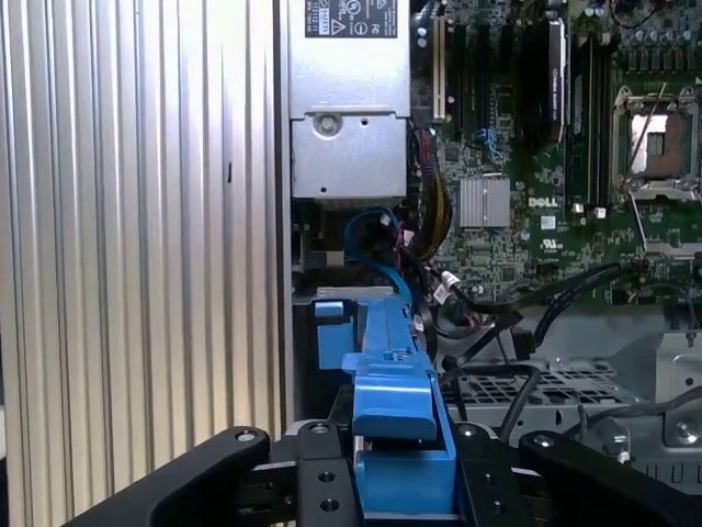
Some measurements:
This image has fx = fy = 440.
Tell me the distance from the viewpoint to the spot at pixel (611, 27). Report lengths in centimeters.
37
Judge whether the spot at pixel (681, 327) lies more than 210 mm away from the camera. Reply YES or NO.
YES
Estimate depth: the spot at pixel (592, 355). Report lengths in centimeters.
41
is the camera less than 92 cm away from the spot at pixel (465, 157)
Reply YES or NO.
YES
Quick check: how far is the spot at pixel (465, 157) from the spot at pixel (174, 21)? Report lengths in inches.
11
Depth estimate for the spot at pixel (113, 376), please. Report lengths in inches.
16
